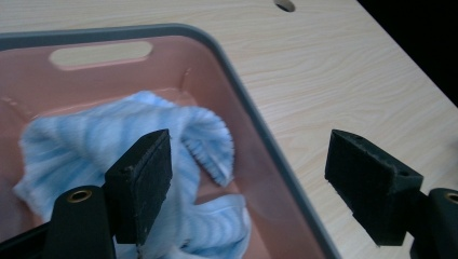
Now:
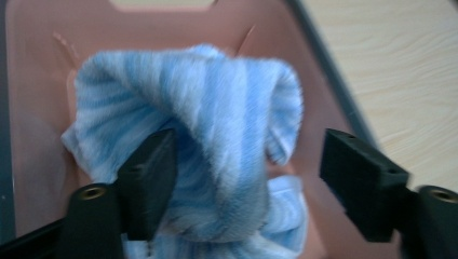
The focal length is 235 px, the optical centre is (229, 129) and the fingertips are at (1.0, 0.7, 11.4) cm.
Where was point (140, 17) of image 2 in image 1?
[84, 73]
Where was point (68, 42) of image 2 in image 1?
[18, 102]
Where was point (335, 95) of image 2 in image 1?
[254, 123]
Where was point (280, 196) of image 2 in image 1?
[218, 214]
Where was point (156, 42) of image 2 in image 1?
[103, 91]
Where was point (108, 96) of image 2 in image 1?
[53, 149]
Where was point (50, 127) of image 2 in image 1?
[3, 181]
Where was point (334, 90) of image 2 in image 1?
[252, 119]
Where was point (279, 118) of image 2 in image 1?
[213, 146]
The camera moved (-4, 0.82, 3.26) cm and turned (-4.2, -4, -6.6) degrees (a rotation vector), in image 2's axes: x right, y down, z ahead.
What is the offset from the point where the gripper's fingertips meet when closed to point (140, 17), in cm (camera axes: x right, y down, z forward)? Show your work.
In image 1: (84, 73)
Lens distortion: small
Corrected for the turn = (84, 73) rotated by (4.2, 4, 6.6) degrees = (111, 42)
Parallax in x = 111 - 140 = -29 px
Pixels from centre = 111 - 229 = -118 px
Depth = (focal length * move right - pixels from centre * move ahead) / parallax = (235 * (-4) - (-118) * 3.26) / (-29) = (-940 - (-384.68)) / (-29) = -555.32 / (-29) = 19.1 cm
Right of the camera = (x - centre x) * depth / focal length = (140 - 229) * 19.1 / 235 = -7.2 cm
Down from the camera = (y - centre y) * depth / focal length = (17 - 129) * 19.1 / 235 = -9.1 cm
From the fingertips = (right, down, depth) - fingertips = (-7.2, -9.1, 19.1) - (1.0, 0.7, 11.4) = (-8.2, -9.8, 7.7) cm
Between the fingers? no
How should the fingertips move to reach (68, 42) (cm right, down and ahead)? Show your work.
In image 1: (18, 102)
Lens distortion: small
Corrected for the turn = (18, 102) rotated by (4.2, 4, 6.6) degrees = (48, 64)
Parallax in y = 64 - 42 = 22 px
Pixels from centre = 64 - 129 = -65 px
Depth = (focal length * move down - pixels from centre * move ahead) / parallax = (235 * 0.82 - (-65) * 3.26) / 22 = (192.7 - (-211.9)) / 22 = 404.6 / 22 = 18.4 cm
Right of the camera = (x - centre x) * depth / focal length = (68 - 229) * 18.4 / 235 = -12.6 cm
Down from the camera = (y - centre y) * depth / focal length = (42 - 129) * 18.4 / 235 = -6.8 cm
From the fingertips = (right, down, depth) - fingertips = (-12.6, -6.8, 18.4) - (1.0, 0.7, 11.4) = (-13.6, -7.5, 7.0) cm
Between the fingers? no
